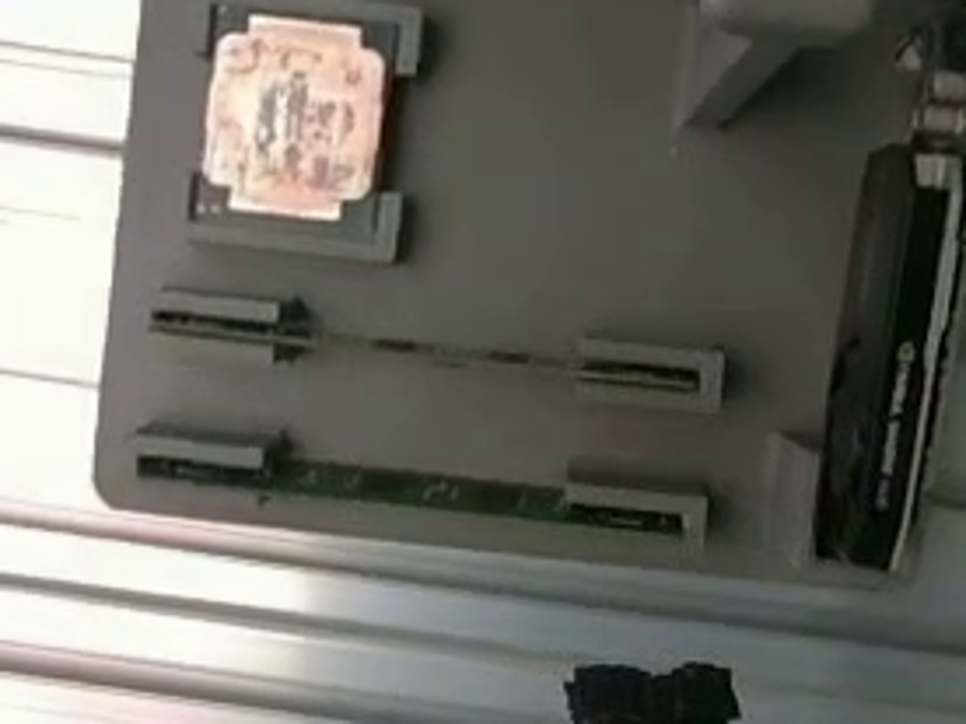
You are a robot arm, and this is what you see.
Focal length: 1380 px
Query: Depth reading at the square silver processor chip at (x=299, y=85)? Spell it out.
Result: Fourteen inches.
Query: More than 3.1 inches wide: is that true of the square silver processor chip at (x=299, y=85)? (yes/no)
Result: No.
